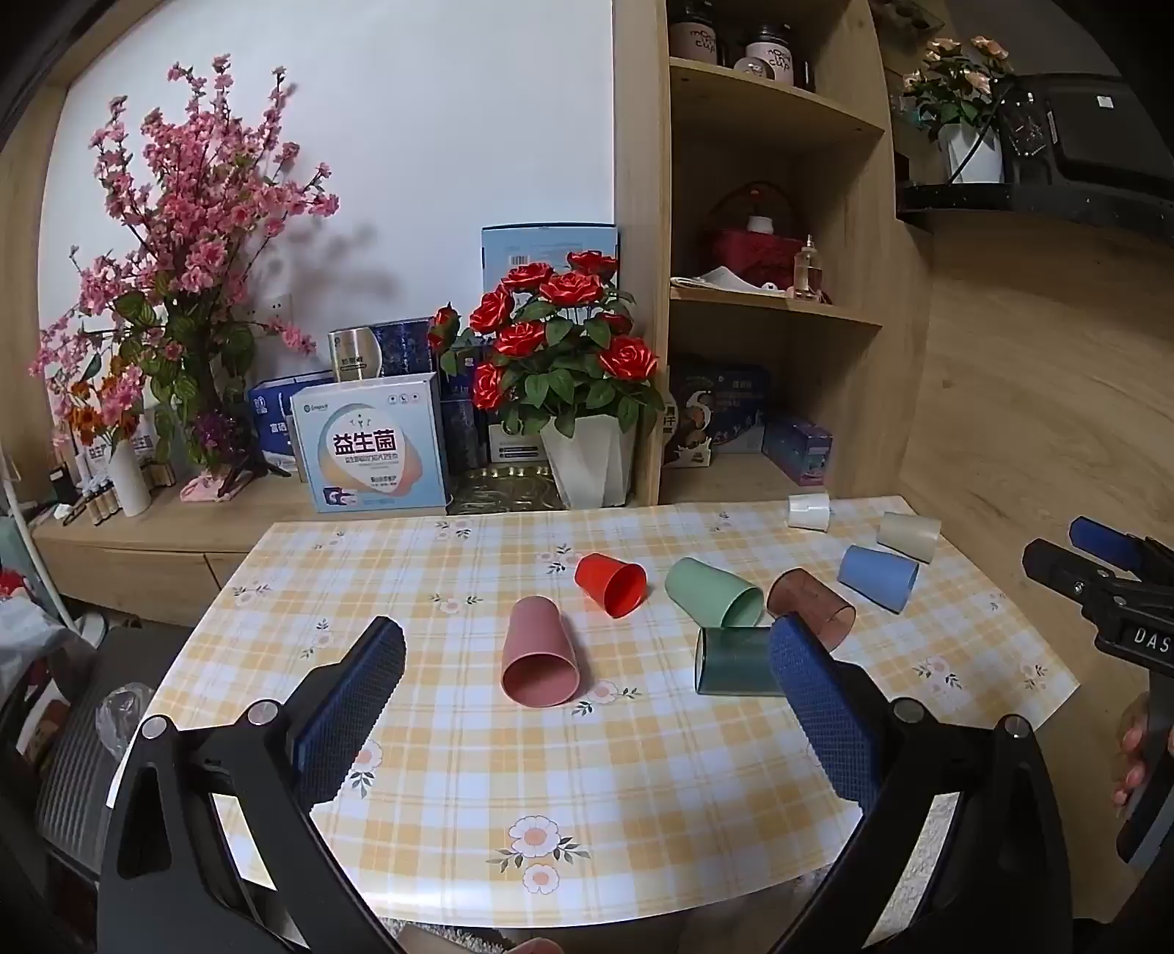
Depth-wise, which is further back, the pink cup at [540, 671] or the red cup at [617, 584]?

red cup

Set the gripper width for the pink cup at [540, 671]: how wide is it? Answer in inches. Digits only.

2.5

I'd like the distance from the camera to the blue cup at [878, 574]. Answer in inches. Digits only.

19.4

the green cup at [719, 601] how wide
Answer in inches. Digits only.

2.6

